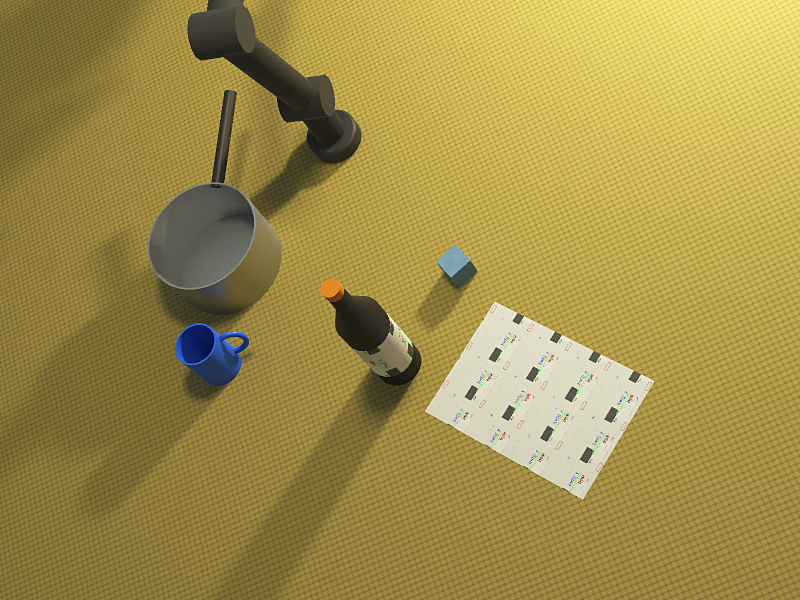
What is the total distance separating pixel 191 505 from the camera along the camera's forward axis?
233.7 centimetres

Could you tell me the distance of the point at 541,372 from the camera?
222.7cm

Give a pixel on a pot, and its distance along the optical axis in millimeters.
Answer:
(215, 239), 2532 millimeters

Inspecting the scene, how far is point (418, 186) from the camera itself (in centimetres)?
244.0

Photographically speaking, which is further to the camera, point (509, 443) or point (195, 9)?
point (195, 9)

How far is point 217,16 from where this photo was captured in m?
2.084

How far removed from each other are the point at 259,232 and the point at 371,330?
35.8 centimetres

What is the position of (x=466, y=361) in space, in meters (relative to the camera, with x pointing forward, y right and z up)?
(2.277, 0.105, -0.098)

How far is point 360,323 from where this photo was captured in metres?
2.119

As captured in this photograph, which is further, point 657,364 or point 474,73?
point 474,73

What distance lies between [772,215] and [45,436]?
127.4 cm

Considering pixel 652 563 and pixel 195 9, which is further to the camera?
pixel 195 9

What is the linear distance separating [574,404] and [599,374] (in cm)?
6.0

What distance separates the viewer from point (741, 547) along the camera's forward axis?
2.018 m

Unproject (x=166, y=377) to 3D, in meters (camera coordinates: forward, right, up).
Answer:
(2.454, -0.399, -0.132)

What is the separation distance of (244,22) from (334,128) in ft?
1.298

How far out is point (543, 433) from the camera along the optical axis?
7.168ft

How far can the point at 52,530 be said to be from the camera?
2.406 meters
